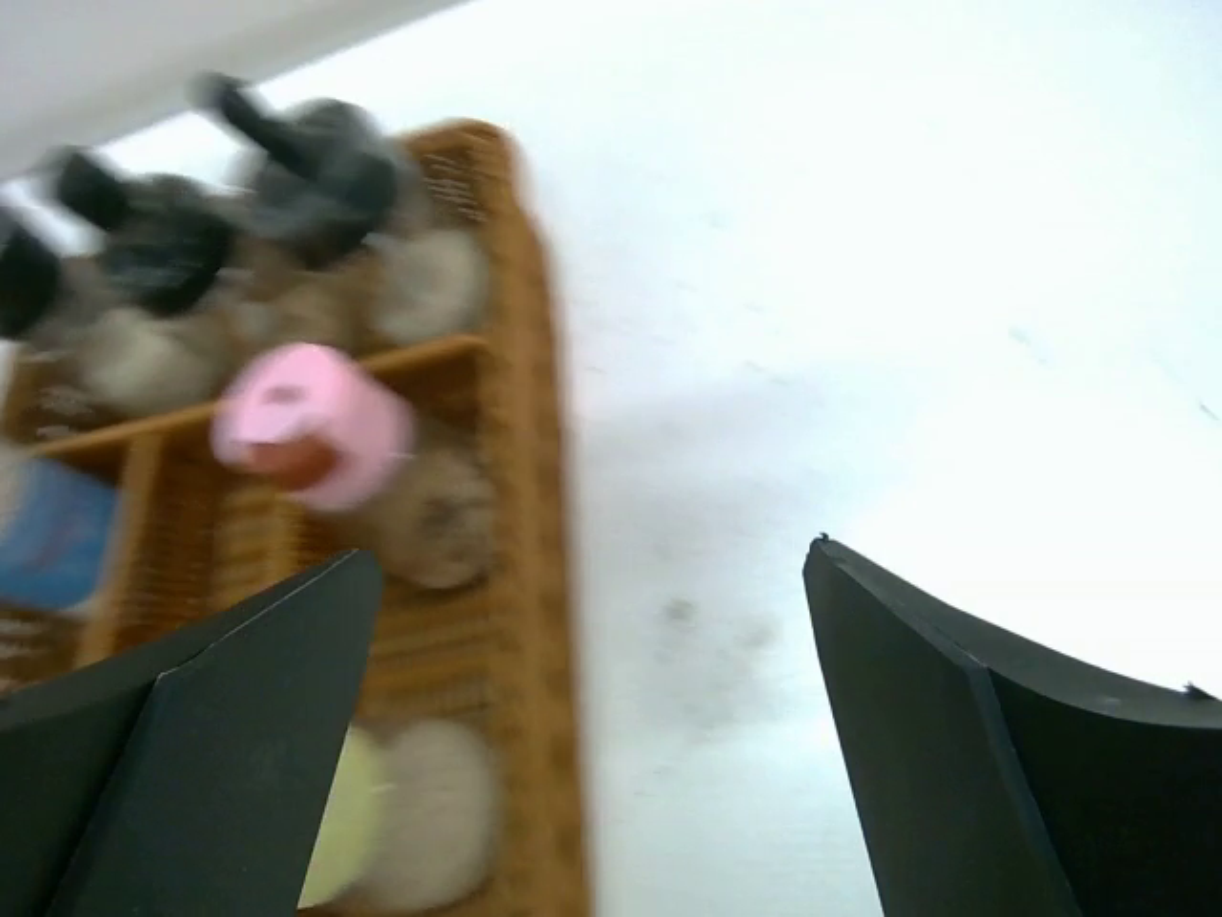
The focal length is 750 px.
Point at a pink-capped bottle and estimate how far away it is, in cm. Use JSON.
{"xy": [302, 421], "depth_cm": 22.9}
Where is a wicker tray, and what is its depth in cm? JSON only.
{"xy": [482, 658], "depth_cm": 29.9}
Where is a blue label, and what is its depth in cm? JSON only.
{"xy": [58, 530], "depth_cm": 30.0}
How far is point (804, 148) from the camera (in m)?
0.364
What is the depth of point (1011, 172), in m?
0.325
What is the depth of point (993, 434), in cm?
28.2
